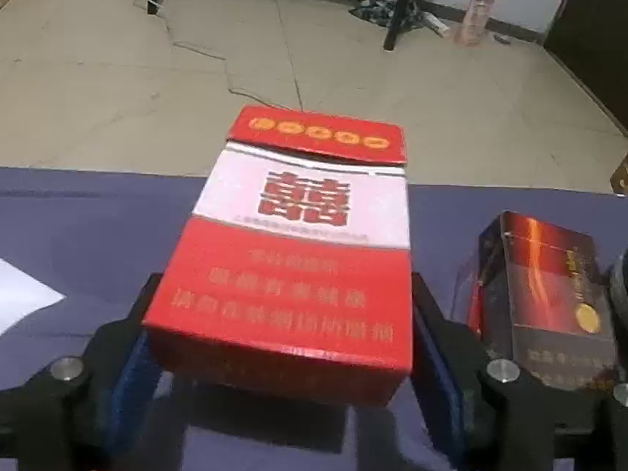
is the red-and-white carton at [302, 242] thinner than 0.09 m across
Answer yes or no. yes
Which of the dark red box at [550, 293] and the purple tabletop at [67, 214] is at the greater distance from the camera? the purple tabletop
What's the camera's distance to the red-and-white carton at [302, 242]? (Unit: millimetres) 106 mm
